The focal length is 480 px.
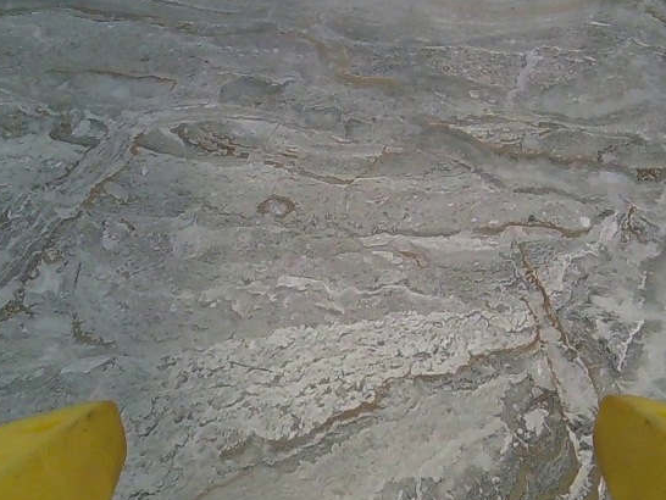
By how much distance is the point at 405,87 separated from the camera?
0.777 feet

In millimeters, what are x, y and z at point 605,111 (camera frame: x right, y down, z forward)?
(134, -68, 225)

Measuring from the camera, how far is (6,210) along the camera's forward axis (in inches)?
7.67

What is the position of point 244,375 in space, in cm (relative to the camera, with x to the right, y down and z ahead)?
(-2.8, 4.0, 15.3)

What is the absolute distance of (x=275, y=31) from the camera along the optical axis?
0.268 meters

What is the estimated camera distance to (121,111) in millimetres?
229

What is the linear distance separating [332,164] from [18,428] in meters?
0.151

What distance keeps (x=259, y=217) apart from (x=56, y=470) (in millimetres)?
123

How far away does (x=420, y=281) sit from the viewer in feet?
0.564

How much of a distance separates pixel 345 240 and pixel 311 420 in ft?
0.222

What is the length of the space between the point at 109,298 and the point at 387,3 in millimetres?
232

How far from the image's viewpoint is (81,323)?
6.50 inches

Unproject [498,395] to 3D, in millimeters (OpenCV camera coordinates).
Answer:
(52, 46, 147)

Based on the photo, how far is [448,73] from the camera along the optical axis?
243 mm

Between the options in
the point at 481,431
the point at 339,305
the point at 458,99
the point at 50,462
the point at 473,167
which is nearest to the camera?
the point at 50,462

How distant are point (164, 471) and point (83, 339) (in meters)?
0.054

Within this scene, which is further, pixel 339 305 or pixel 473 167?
pixel 473 167

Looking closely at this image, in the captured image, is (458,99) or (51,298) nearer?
(51,298)

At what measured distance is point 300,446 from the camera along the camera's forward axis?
140 millimetres

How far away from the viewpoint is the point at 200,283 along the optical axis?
0.173m

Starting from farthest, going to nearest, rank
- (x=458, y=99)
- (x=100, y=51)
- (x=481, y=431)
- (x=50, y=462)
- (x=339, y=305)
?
(x=100, y=51) → (x=458, y=99) → (x=339, y=305) → (x=481, y=431) → (x=50, y=462)

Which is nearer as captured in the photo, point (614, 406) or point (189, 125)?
point (614, 406)

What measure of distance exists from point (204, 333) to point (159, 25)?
20.0cm
